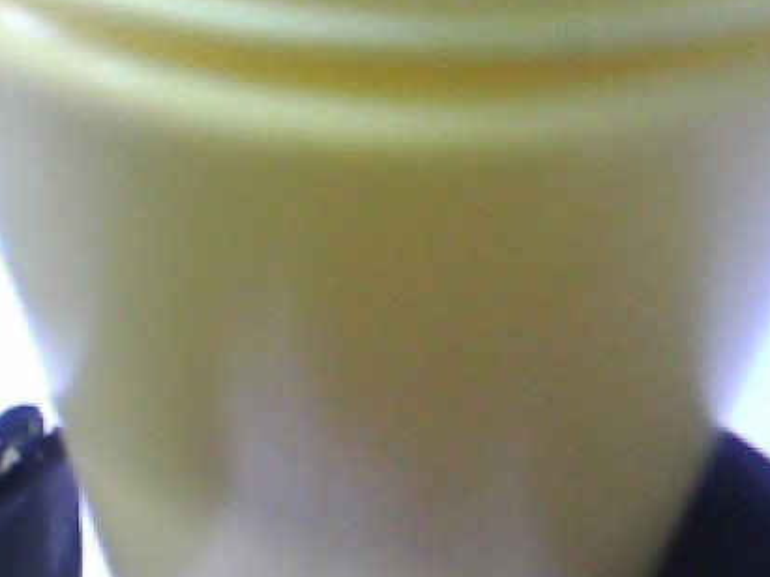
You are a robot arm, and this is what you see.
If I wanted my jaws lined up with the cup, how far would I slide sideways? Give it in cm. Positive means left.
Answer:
-0.5
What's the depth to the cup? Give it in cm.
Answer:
8.2
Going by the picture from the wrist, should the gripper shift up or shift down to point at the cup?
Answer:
up
